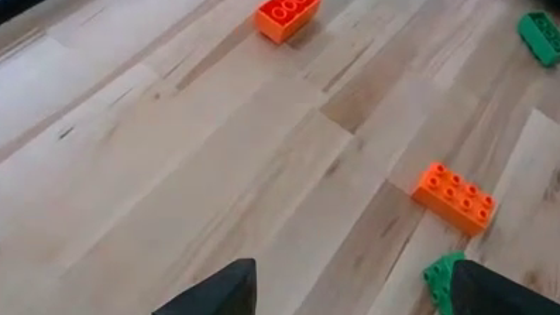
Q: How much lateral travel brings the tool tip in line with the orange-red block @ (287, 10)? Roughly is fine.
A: Should be 4 cm left.
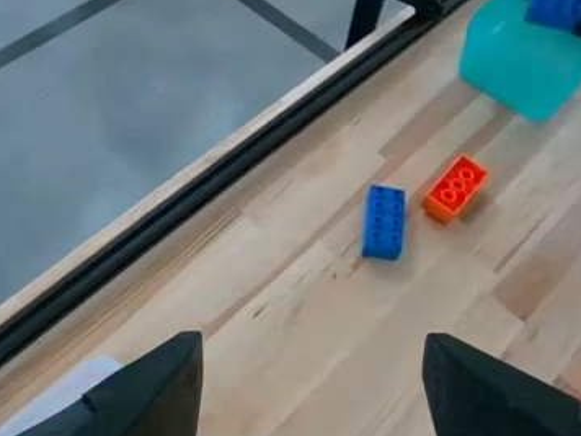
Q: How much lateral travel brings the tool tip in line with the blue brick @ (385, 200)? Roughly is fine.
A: Should be 9 cm right.
